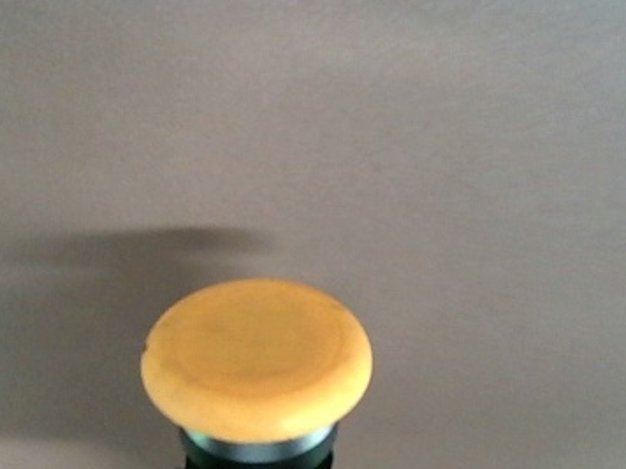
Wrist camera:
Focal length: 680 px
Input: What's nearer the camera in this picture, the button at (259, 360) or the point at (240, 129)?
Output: I'd say the button at (259, 360).
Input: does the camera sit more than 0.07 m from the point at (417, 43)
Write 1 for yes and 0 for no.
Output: 1
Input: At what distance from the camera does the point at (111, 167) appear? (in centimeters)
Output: 13.7 cm, roughly.
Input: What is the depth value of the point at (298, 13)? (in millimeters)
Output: Roughly 127 mm from the viewpoint.
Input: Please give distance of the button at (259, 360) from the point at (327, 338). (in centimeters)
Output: Somewhere around 1.3 cm.
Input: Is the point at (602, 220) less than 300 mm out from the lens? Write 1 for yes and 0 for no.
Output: 1
